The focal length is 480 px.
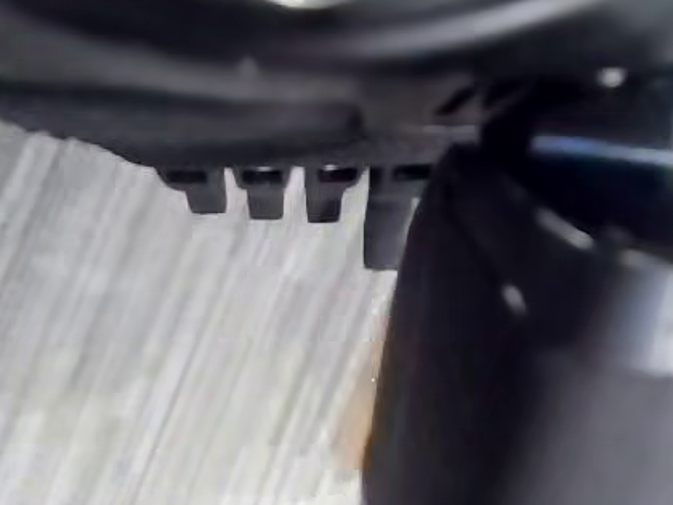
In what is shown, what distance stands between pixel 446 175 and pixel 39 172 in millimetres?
673

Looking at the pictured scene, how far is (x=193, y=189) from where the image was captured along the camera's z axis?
0.374 feet

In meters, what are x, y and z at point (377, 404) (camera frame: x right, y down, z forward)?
(0.006, 0.022, 0.072)

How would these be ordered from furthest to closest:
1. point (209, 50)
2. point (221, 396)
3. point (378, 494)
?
point (221, 396), point (378, 494), point (209, 50)

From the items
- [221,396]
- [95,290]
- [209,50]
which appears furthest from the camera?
[221,396]

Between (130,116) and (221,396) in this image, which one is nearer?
(130,116)

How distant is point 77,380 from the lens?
722 millimetres

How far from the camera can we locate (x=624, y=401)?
0.043 meters

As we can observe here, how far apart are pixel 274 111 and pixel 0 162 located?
66.0cm

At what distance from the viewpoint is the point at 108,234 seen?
2.214ft

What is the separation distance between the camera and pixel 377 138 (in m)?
0.061

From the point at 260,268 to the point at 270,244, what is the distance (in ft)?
0.162

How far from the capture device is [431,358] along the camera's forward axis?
5.7cm

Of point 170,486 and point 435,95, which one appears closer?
point 435,95

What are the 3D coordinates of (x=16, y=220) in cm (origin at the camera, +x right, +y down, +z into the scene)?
(-41.7, -4.2, 59.1)

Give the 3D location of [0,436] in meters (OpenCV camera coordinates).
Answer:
(-0.491, 0.270, 0.669)

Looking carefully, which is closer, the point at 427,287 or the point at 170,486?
the point at 427,287

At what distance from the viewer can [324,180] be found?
0.383 ft

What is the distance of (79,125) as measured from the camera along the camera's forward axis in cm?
5.5

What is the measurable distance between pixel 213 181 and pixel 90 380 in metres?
0.754

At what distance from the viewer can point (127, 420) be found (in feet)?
2.662

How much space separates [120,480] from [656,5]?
100.7cm
